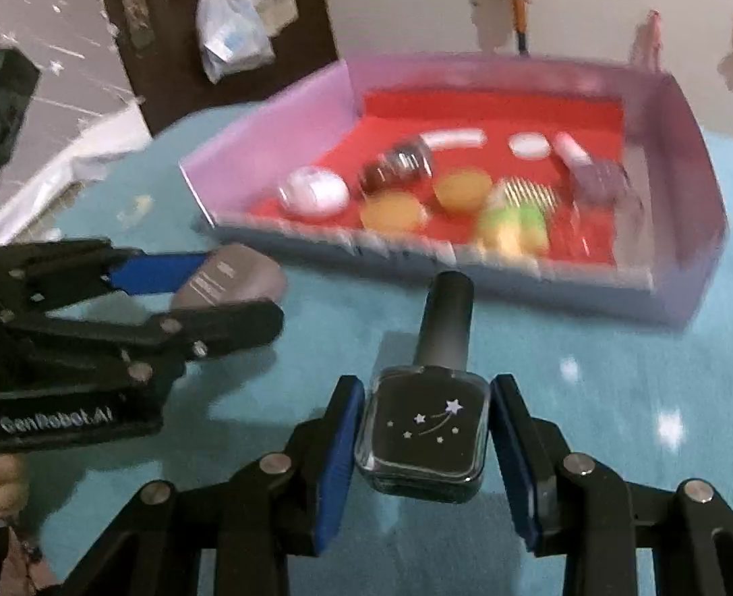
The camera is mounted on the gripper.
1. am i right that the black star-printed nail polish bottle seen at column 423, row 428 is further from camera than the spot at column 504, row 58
no
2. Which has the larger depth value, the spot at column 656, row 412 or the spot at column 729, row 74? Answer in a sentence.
The spot at column 729, row 74 is farther.
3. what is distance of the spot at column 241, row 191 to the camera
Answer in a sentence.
It's about 12.2 inches away.
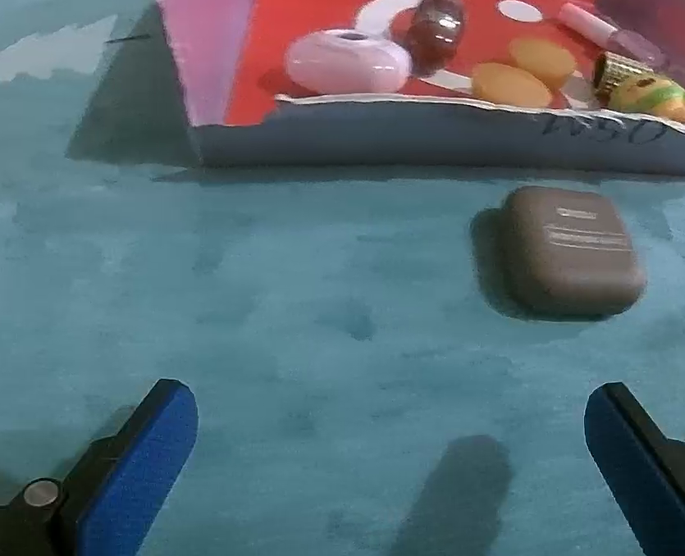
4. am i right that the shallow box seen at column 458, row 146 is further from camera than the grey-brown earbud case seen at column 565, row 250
yes
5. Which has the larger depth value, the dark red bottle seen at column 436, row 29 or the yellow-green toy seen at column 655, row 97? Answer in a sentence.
The dark red bottle is farther.
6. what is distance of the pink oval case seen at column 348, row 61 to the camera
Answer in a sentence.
It's about 7.5 inches away.
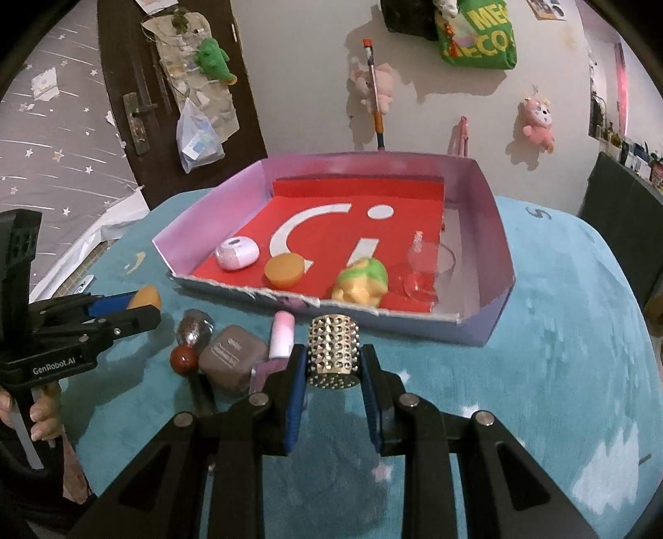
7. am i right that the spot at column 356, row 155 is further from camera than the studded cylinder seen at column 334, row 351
yes
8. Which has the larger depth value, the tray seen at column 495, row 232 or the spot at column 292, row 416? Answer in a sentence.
The tray seen at column 495, row 232 is farther.
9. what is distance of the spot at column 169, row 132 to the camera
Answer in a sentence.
It's about 27.5 inches away.
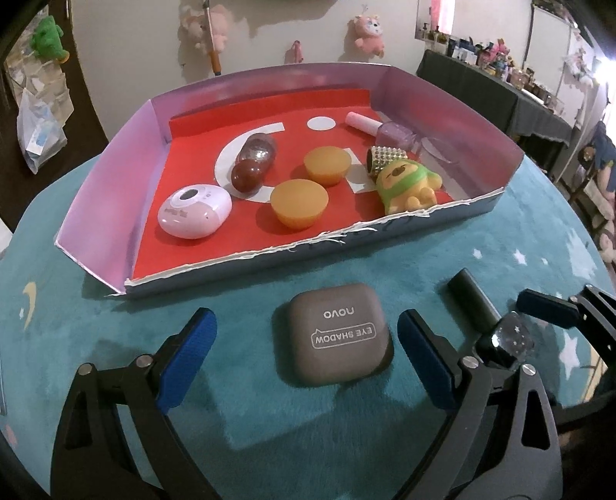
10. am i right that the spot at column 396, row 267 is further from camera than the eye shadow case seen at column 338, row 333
yes
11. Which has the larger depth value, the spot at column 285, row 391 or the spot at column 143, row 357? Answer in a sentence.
The spot at column 285, row 391 is farther.
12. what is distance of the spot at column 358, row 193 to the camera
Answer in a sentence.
It's about 7.1 inches away.
